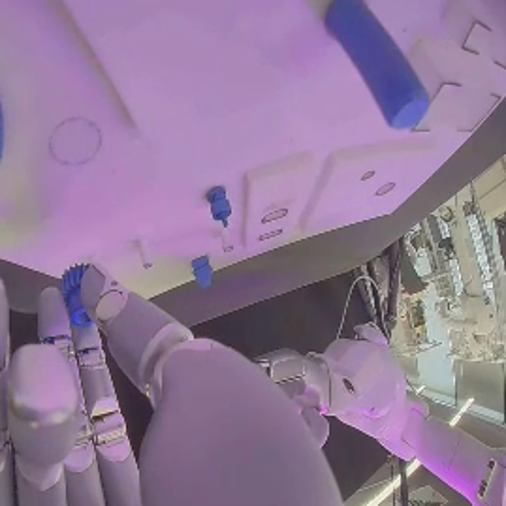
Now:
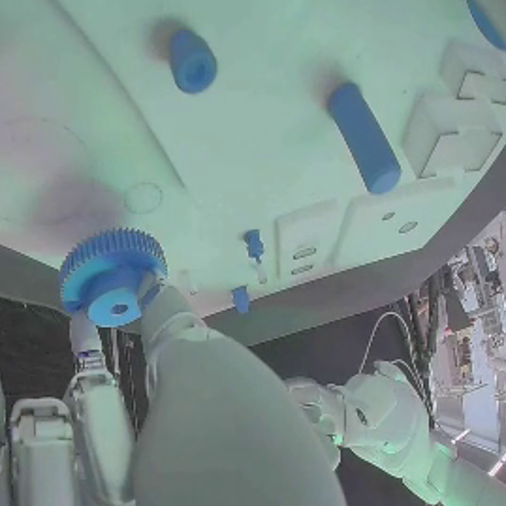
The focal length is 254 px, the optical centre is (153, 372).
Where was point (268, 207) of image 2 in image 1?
[238, 159]
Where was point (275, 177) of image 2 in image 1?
[249, 117]
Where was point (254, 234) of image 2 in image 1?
[219, 191]
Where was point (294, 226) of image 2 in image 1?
[265, 183]
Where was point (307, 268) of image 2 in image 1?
[276, 232]
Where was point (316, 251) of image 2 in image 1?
[288, 212]
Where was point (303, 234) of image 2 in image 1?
[276, 192]
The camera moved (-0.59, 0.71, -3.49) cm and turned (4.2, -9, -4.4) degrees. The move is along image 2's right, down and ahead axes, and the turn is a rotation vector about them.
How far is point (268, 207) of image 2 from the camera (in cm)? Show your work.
Same point in image 1: (238, 159)
Lens distortion: too large to triangulate
Depth by eye ≈ 15.7 cm
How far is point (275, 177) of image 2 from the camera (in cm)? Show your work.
Same point in image 1: (249, 117)
Lens distortion: too large to triangulate
Depth by eye ≈ 12.7 cm
